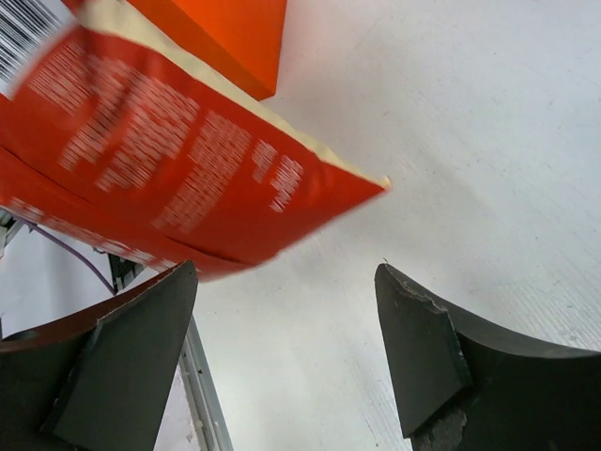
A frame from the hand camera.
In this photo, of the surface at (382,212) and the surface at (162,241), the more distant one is the surface at (382,212).
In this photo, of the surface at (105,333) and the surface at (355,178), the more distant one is the surface at (355,178).
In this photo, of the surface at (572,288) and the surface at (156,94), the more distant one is the surface at (572,288).
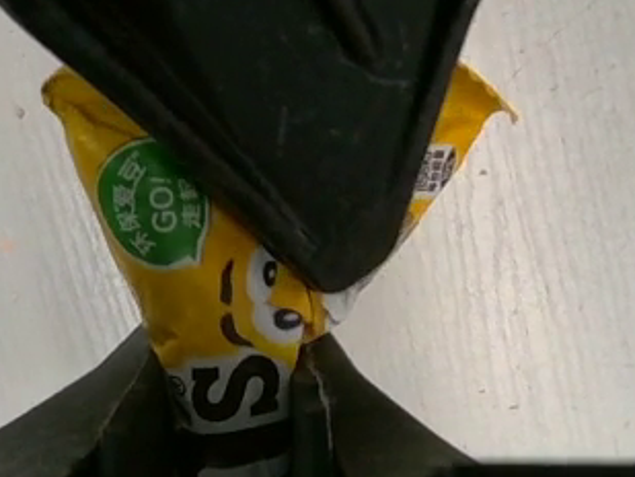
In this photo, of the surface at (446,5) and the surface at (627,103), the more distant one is the surface at (627,103).
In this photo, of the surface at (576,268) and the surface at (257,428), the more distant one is the surface at (576,268).
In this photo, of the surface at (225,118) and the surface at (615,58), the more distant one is the surface at (615,58).
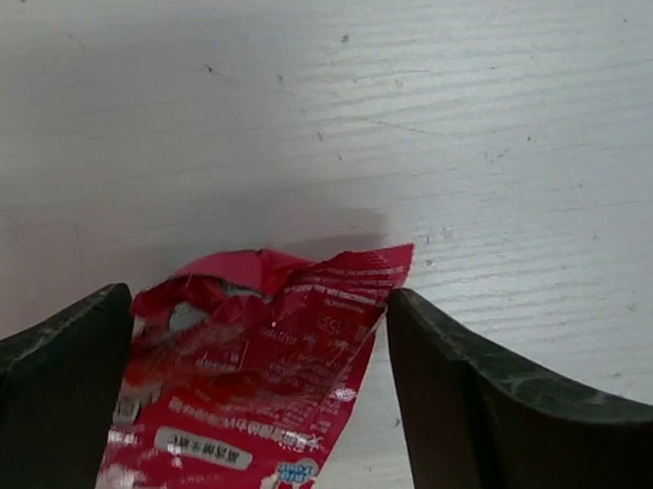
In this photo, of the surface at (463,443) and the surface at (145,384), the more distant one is the surface at (145,384).
